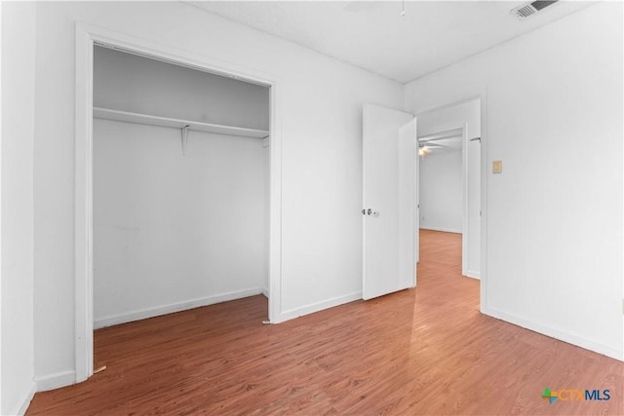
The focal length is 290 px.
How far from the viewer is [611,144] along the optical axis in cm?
212

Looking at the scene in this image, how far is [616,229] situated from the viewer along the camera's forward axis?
6.91 ft

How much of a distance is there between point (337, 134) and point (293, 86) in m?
0.66

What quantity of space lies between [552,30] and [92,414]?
4.11m

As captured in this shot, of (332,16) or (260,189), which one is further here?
(260,189)

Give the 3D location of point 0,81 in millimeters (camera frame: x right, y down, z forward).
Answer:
(-1434, -584, 1354)

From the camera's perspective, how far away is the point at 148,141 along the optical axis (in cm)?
277

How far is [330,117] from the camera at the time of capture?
3025 mm

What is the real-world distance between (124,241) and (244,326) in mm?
1353

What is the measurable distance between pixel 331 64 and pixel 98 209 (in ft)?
8.49

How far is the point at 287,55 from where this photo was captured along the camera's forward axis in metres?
2.72

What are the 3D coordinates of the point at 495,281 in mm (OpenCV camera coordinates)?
(1753, 698, 2807)

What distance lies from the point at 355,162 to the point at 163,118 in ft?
6.32

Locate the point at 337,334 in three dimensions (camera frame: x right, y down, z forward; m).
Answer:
(0.21, 1.05, 2.44)

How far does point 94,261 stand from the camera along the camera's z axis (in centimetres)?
257

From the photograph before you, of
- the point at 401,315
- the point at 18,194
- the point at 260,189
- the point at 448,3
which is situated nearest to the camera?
the point at 18,194

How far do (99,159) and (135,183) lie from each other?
330 mm

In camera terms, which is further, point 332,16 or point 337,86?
point 337,86

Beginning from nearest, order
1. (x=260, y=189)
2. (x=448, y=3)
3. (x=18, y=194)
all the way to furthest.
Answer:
(x=18, y=194), (x=448, y=3), (x=260, y=189)

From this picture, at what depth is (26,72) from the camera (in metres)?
1.62

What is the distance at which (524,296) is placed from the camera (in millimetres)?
2609

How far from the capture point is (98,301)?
2578 millimetres
